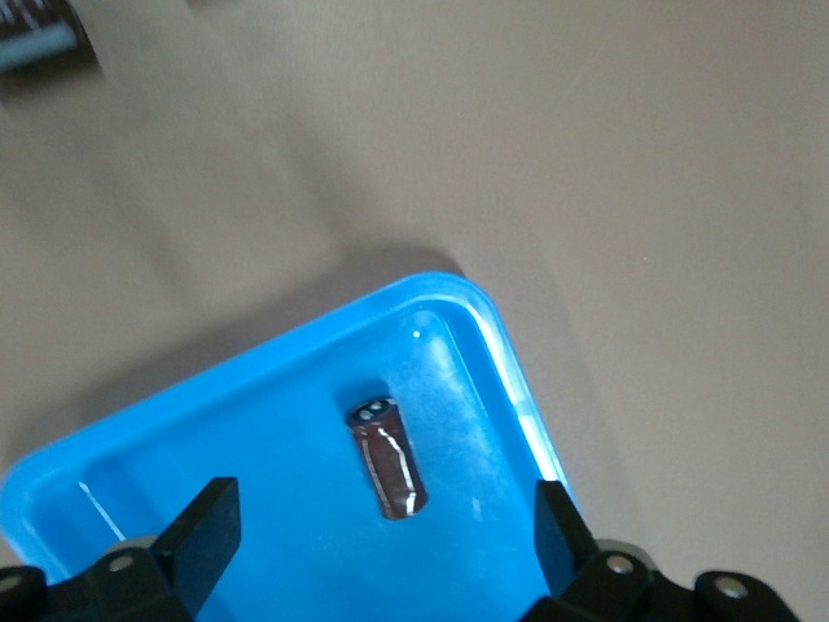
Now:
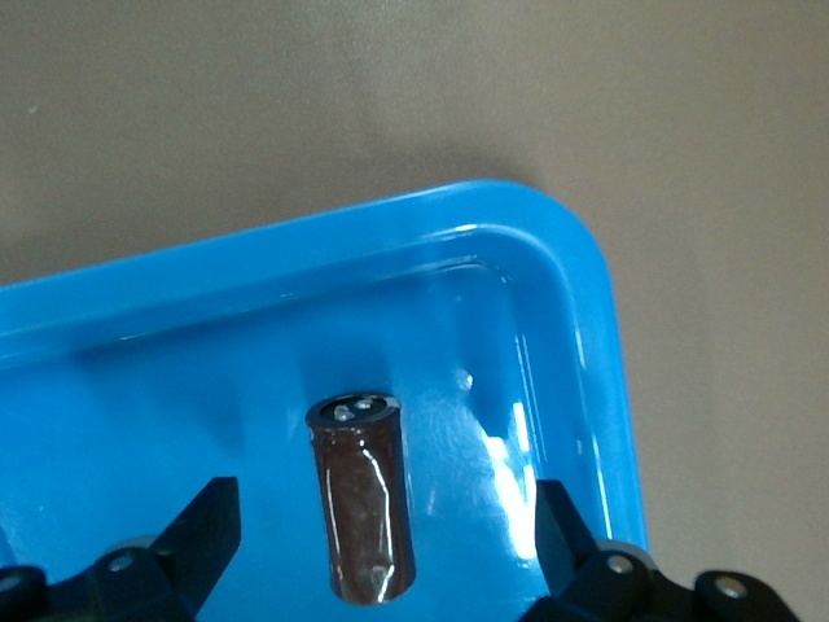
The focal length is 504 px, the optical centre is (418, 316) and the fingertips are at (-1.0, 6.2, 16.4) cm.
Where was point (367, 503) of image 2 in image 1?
[392, 461]
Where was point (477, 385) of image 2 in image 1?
[439, 380]
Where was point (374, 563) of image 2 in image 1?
[403, 493]
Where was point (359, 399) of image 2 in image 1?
[372, 403]
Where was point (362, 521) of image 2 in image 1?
[390, 472]
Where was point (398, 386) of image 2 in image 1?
[392, 390]
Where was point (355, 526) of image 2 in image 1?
[387, 475]
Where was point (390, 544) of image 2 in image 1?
[410, 481]
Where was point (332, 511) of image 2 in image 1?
[372, 470]
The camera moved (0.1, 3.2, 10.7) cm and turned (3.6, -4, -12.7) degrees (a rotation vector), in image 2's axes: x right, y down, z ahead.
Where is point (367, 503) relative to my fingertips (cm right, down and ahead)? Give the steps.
Same point in image 1: (392, 461)
Lens distortion: small
Without the rotation = (392, 461) rotated by (-3.6, 4, 12.7) degrees = (391, 490)
Parallax in x = 391 − 367 = 24 px
Pixels from centre = 391 − 418 = -27 px
Depth = (focal length × move right − pixels from centre × move ahead) ÷ parallax = (504 × 0.1 − (-27) × 10.7) ÷ 24 = (50.4 − (-288.9)) ÷ 24 = 339.3 ÷ 24 = 14.1 cm
Right of the camera = (x − centre x) × depth ÷ focal length = (367 − 418) × 14.1 ÷ 504 = -1.4 cm
Down from the camera = (y − centre y) × depth ÷ focal length = (503 − 316) × 14.1 ÷ 504 = 5.2 cm
From the fingertips = (right, down, depth) − fingertips = (-1.4, 5.2, 14.1) − (-1.0, 6.2, 16.4) = (-0.4, -1.0, -2.3) cm
Would the fingertips close on that exact spot? maybe
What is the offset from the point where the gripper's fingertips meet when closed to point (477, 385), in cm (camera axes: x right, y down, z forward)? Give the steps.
Same point in image 1: (439, 380)
Lens distortion: small, but the parallax is too slight for a reliable depth
Depth ≈ 17.2 cm
Right of the camera = (x − centre x) × depth ÷ focal length = (477 − 418) × 17.2 ÷ 504 = 2.0 cm
Down from the camera = (y − centre y) × depth ÷ focal length = (385 − 316) × 17.2 ÷ 504 = 2.4 cm
From the fingertips = (right, down, depth) − fingertips = (2.0, 2.4, 17.2) − (-1.0, 6.2, 16.4) = (3.0, -3.8, 0.8) cm
Would the fingertips close on that exact spot? no
